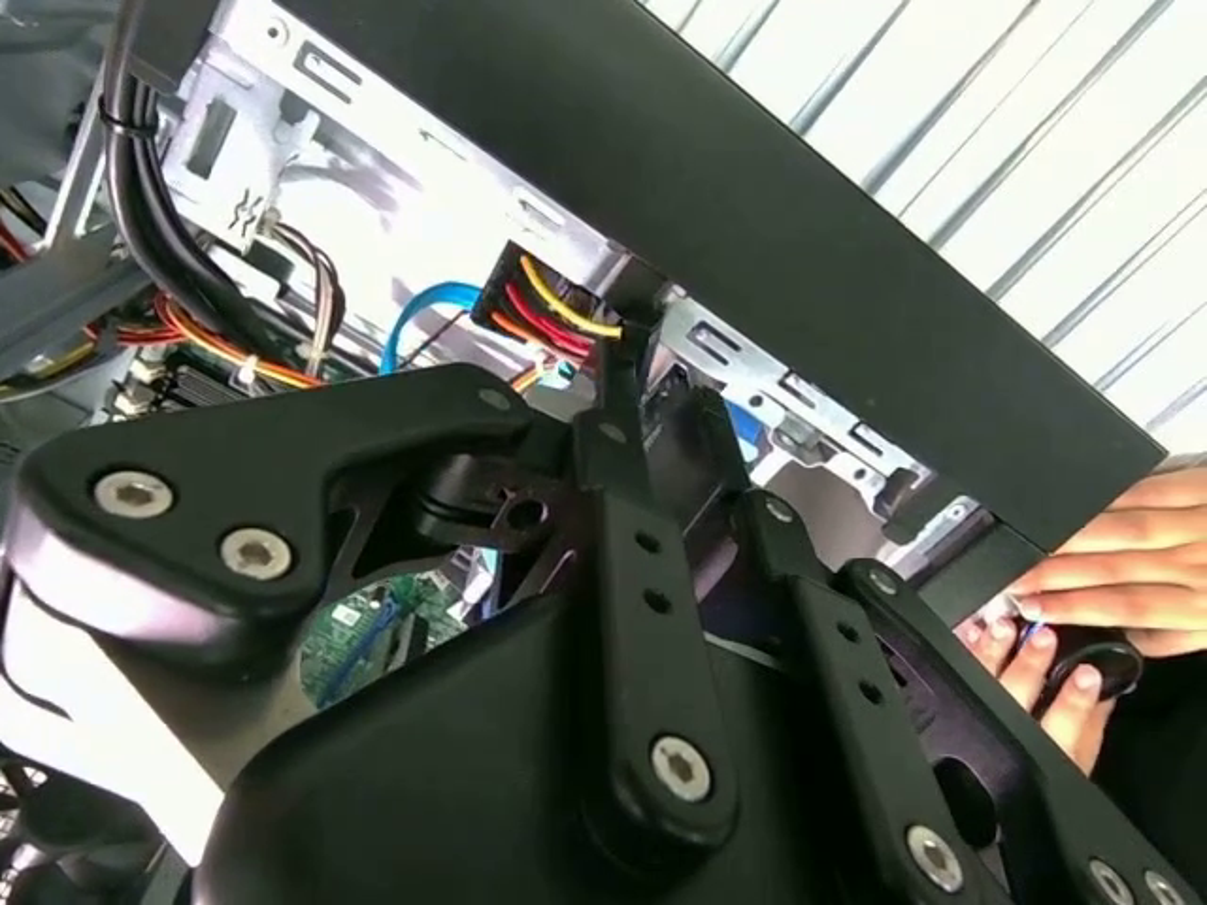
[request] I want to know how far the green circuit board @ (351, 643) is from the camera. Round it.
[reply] Around 17 inches
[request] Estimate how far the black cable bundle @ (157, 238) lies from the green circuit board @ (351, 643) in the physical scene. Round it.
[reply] Around 11 inches
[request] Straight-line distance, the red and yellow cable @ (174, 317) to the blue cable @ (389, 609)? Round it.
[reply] Around 8 inches
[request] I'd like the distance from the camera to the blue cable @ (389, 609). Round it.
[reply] Around 15 inches
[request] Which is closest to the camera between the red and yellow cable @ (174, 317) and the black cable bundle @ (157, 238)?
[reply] The black cable bundle
